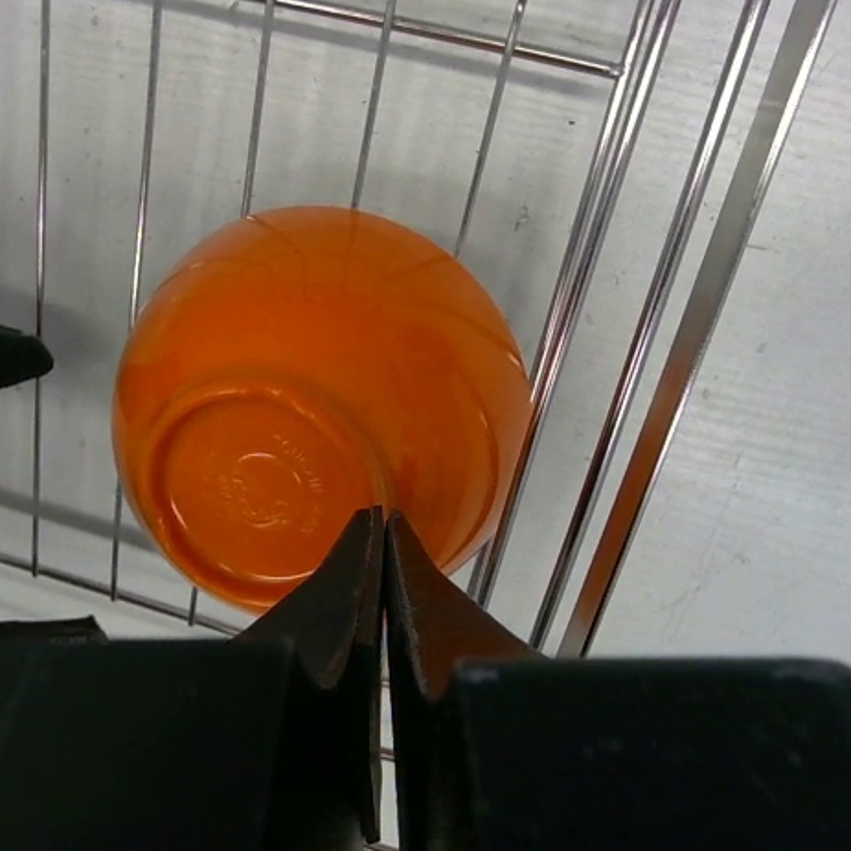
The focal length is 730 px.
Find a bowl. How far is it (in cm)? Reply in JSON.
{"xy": [302, 401], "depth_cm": 15.1}
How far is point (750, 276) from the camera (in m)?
0.201
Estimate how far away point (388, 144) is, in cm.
20.7
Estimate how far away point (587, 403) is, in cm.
22.1
